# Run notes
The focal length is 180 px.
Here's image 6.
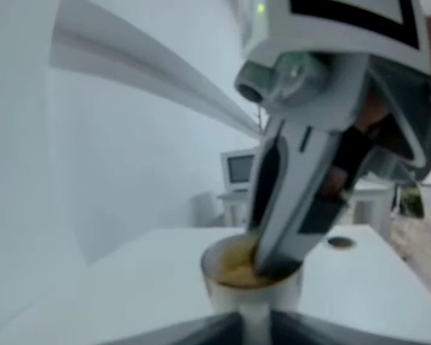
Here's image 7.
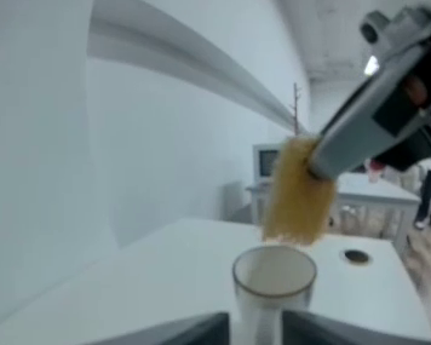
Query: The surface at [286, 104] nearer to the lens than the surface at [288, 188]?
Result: No
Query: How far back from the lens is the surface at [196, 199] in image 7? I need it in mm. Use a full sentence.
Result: Looking through the camera, the surface at [196, 199] in image 7 is about 951 mm away.
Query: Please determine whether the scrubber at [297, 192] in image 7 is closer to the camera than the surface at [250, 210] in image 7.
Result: Yes
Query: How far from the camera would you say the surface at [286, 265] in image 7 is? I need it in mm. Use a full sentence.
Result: Seen from the camera, the surface at [286, 265] in image 7 lies at a depth of 156 mm.
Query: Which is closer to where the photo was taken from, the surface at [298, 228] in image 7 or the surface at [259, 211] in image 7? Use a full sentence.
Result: Measured from the camera, the closer of the surface at [298, 228] in image 7 and the surface at [259, 211] in image 7 is the surface at [298, 228] in image 7.
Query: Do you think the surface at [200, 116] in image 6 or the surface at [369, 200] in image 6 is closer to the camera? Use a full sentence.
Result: Of the surface at [200, 116] in image 6 and the surface at [369, 200] in image 6, the one in front from the camera's view is the surface at [369, 200] in image 6.
